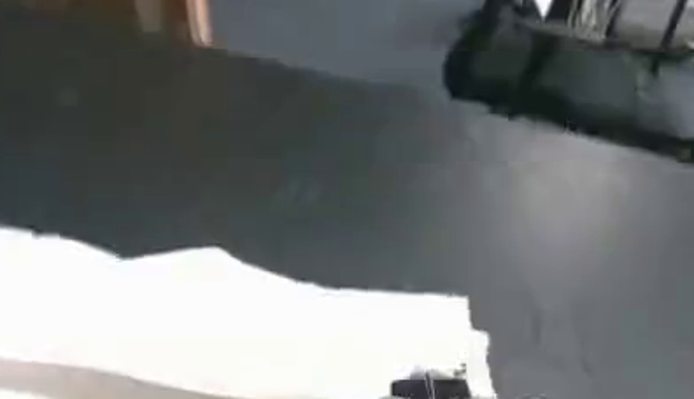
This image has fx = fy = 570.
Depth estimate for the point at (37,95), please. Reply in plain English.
51.9 cm.
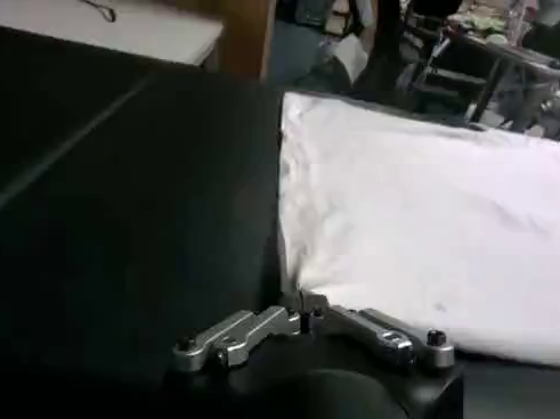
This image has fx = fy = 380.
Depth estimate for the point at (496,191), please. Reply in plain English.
47.0 cm.
